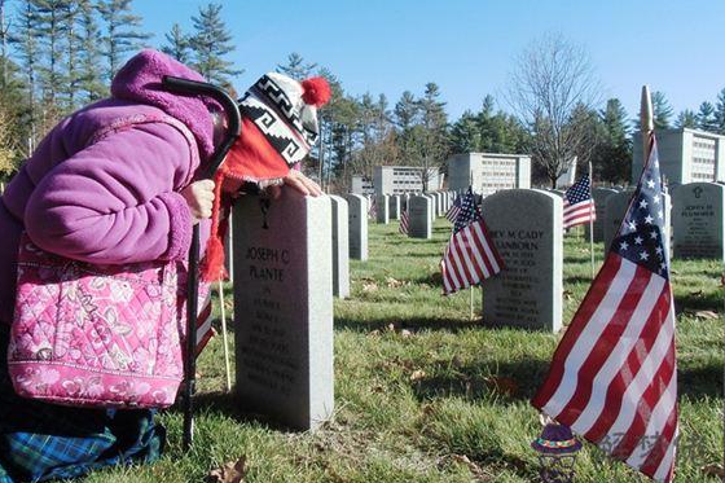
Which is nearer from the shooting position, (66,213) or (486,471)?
(66,213)

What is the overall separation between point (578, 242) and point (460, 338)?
10.5 meters

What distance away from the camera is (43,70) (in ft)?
151

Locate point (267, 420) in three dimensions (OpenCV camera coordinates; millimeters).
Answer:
(-559, 1050, 3692)

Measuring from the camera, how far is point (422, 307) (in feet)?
23.4

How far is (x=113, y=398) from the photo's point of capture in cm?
242

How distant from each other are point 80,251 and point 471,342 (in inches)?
152

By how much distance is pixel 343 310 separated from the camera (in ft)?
23.2

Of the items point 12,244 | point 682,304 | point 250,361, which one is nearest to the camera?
point 12,244

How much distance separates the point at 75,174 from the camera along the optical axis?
7.01 feet

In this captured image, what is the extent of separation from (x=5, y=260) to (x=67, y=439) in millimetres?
855

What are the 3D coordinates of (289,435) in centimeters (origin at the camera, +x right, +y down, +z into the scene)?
(-40, 107, 345)

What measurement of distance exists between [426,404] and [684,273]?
732 centimetres

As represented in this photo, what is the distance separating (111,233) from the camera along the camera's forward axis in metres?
2.22

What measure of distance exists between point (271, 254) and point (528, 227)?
3182 millimetres

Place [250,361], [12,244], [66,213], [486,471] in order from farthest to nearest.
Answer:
[250,361]
[486,471]
[12,244]
[66,213]

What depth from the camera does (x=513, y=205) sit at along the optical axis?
20.3 ft

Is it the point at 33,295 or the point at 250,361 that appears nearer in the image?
the point at 33,295

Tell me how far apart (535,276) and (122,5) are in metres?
52.1

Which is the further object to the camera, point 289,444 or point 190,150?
point 289,444

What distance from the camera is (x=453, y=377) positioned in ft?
14.7

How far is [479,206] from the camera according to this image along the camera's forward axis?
23.3 ft

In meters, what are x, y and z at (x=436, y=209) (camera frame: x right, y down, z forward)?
(3.91, -1.70, 32.99)
